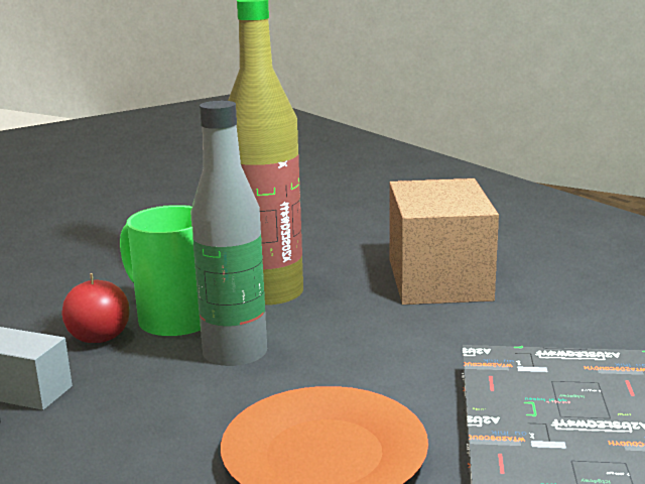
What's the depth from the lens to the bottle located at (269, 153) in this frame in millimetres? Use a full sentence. The depth of the bottle located at (269, 153) is 852 millimeters.
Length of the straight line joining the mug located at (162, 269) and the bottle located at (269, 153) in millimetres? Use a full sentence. The actual distance between the mug located at (162, 269) and the bottle located at (269, 153) is close to 151 millimeters.
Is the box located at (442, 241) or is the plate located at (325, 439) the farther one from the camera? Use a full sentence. Out of the box located at (442, 241) and the plate located at (325, 439), the one further from the camera is the box.
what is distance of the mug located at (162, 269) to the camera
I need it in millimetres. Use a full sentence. From the viewpoint of this photo, the mug located at (162, 269) is 825 millimeters away.
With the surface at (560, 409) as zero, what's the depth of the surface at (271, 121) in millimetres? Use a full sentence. Depth-wise, the surface at (271, 121) exceeds the surface at (560, 409) by 180 millimeters.
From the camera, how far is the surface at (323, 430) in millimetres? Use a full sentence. The scene depth at the surface at (323, 430) is 686 millimeters.
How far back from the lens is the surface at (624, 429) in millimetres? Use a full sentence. Seen from the camera, the surface at (624, 429) lies at a depth of 638 millimeters.
